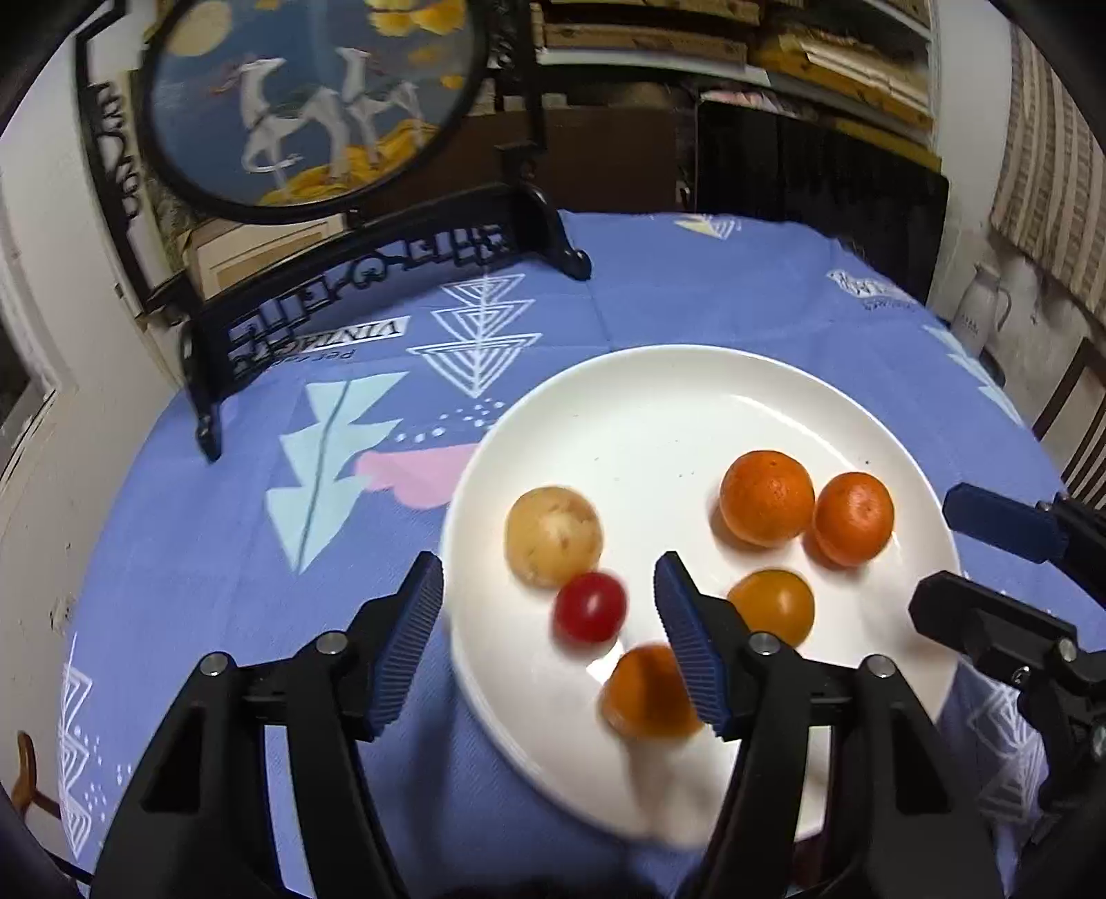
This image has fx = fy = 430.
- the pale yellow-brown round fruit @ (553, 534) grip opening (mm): 40
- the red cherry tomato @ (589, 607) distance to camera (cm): 14.7
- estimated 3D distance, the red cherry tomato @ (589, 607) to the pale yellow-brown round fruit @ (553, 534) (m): 0.031
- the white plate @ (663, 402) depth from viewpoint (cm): 24.0
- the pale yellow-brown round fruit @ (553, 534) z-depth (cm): 16.1
